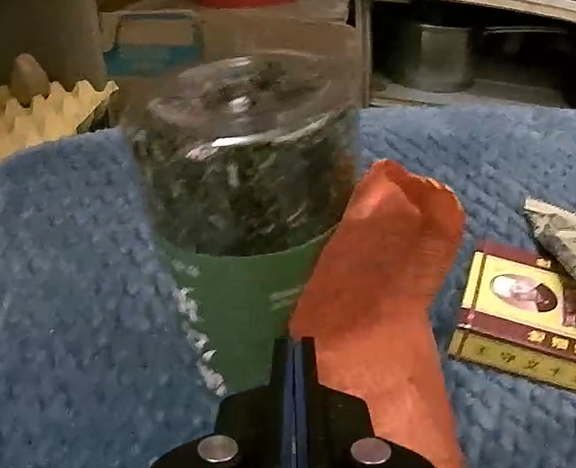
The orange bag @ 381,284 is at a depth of 13.2 cm.
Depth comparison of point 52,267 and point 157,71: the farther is point 157,71.
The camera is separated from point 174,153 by 9.8 cm.
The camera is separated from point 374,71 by 81.2 cm.
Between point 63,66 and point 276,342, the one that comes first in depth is point 276,342.
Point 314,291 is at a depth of 12.1 cm.
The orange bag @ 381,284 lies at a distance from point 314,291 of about 2.2 cm.
